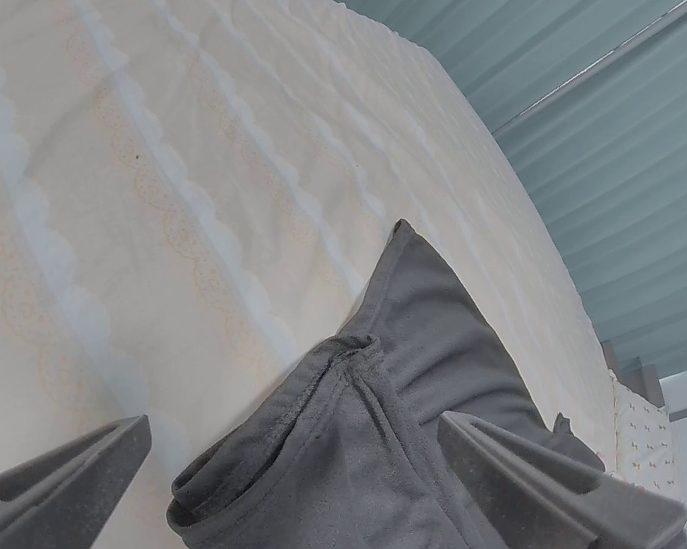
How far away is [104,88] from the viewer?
0.131m

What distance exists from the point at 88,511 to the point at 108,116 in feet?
0.588

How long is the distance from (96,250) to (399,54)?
0.819m

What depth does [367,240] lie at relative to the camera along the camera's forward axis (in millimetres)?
250

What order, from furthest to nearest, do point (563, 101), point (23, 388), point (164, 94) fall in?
point (563, 101) > point (164, 94) > point (23, 388)

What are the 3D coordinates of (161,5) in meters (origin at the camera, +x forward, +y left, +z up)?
(0.192, 0.151, 0.239)

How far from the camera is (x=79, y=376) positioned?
0.294 feet

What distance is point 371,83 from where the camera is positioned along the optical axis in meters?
0.412

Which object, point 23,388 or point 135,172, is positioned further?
point 135,172

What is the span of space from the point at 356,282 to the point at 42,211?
188 millimetres

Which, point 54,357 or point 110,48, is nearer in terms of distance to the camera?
point 54,357

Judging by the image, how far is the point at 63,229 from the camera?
10.0 centimetres

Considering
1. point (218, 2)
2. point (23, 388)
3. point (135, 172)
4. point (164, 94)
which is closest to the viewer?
point (23, 388)

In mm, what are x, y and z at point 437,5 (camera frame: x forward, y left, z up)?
(1256, -518, 1314)

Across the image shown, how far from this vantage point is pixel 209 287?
0.469 feet

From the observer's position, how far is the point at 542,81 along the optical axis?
117.4 centimetres

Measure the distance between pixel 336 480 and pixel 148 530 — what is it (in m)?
0.090

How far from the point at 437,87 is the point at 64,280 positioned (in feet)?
3.146

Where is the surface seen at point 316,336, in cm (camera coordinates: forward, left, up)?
(18.1, 1.5, -3.6)

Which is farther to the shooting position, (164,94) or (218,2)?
(218,2)

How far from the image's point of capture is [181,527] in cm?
8.9

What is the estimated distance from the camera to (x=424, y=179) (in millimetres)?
377

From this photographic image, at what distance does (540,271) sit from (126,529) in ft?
2.725
